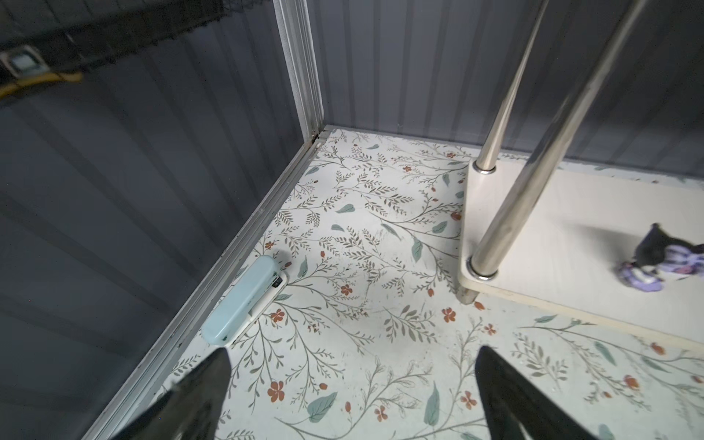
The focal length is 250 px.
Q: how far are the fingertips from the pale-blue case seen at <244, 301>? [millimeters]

Straight-line range from the fingertips to the pale-blue case seen at <244, 301>: 223 millimeters.

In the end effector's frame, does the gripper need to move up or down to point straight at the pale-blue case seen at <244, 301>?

To aim directly at the pale-blue case seen at <244, 301>, the end effector must shift, in its own frame, down.

